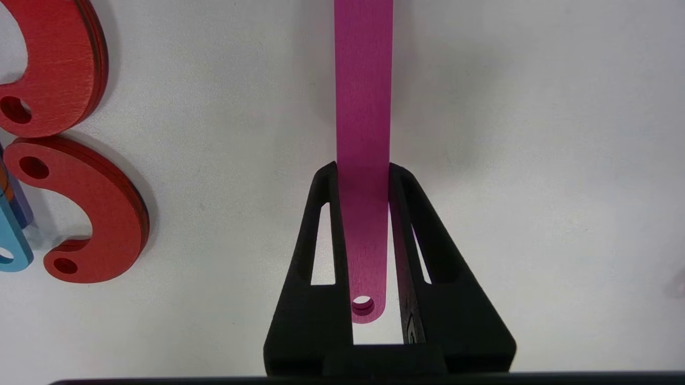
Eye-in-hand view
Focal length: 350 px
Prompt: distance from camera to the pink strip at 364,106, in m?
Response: It's about 0.105 m away.

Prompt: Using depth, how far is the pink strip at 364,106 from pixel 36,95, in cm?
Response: Around 11.2 cm, point to point.

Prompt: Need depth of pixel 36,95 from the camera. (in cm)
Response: It's 11.7 cm away.

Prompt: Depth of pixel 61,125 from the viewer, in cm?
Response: The camera is 12.2 cm from pixel 61,125.

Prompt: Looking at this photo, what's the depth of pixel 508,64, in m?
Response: That's 0.122 m.

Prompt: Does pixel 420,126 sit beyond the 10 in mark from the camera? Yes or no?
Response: No.

